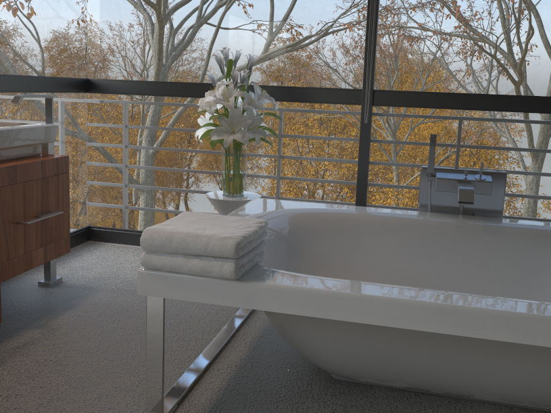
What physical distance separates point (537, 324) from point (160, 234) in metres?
1.08

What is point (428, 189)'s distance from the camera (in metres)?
2.91

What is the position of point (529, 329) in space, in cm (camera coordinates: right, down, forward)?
(67, 32, 159)

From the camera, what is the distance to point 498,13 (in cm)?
478

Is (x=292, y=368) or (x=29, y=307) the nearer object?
(x=292, y=368)

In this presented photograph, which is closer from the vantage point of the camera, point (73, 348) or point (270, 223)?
point (73, 348)

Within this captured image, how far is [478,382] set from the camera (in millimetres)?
1988

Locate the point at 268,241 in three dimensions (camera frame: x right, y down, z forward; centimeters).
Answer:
(-3, 15, 259)

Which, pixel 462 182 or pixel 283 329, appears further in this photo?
pixel 462 182

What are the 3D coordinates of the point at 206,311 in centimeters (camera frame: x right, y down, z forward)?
(-33, 50, 288)

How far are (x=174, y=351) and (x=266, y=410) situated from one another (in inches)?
22.3

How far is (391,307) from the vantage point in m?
1.67

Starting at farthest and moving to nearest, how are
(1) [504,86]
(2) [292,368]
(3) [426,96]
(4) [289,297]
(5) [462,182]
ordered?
(1) [504,86] > (3) [426,96] > (5) [462,182] > (2) [292,368] > (4) [289,297]

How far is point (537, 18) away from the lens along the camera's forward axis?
1500 centimetres

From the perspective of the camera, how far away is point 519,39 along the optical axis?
580 inches

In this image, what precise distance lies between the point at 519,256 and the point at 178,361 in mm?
1522

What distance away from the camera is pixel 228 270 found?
1.74m

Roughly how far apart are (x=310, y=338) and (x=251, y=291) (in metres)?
0.41

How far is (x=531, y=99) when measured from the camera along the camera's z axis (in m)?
3.25

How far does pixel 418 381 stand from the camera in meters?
2.07

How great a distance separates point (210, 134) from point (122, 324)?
3.35 ft

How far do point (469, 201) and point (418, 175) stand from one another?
3283 cm

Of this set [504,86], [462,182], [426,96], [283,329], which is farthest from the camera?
[504,86]
